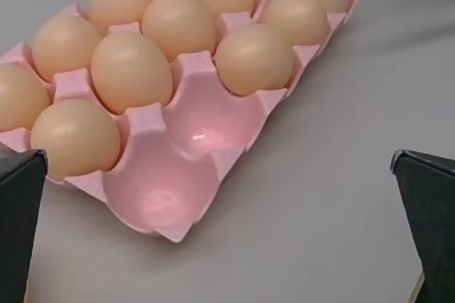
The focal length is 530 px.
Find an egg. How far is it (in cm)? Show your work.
Position in the image: (78, 134)
Edge pixels: (31, 147), (117, 128)
Span in pixels = √((117 − 31)² + (147 − 128)²) = 88 px
True span ≈ 3.8 cm
Distance = focal length × true span ÷ span in pixels = 530 × 3.8 ÷ 88 = 22.9 cm
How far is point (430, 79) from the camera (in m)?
0.321
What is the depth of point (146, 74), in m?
0.251
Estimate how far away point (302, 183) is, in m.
0.262
